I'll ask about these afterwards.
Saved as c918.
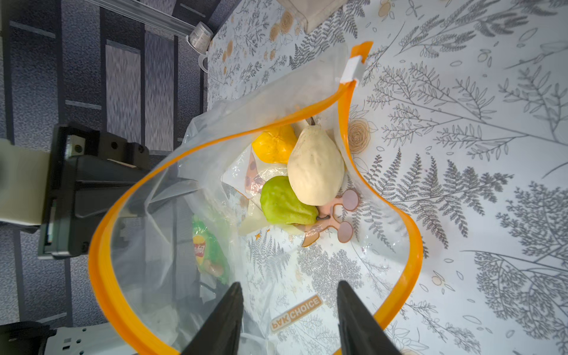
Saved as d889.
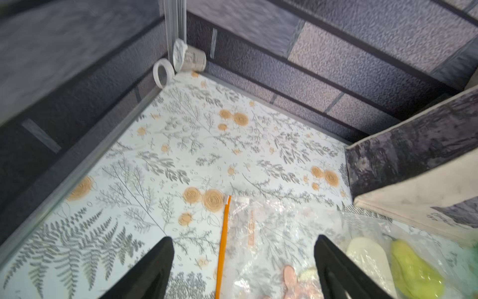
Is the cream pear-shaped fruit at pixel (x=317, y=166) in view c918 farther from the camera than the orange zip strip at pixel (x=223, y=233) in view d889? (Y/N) N
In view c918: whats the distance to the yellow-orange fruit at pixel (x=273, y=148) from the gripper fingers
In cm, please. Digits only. 22.4
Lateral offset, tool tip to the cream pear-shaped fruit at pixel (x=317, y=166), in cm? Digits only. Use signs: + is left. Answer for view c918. -3.2
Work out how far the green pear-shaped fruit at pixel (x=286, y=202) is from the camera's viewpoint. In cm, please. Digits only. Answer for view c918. 28.0
